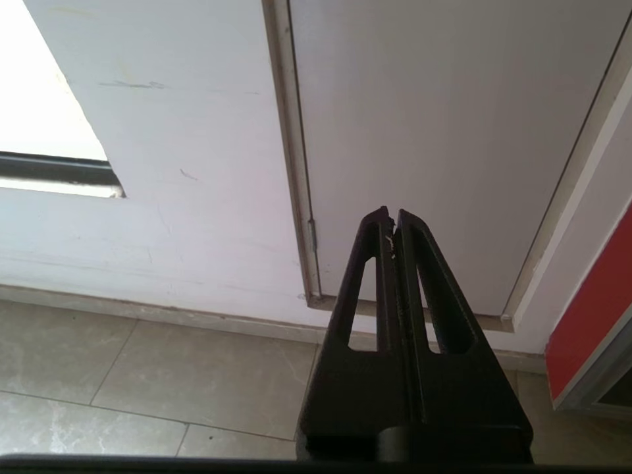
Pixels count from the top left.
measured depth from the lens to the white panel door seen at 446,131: 74.5 centimetres.
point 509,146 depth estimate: 73.4 centimetres.
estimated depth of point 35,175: 107.7 centimetres.
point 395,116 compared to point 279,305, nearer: Point 395,116.
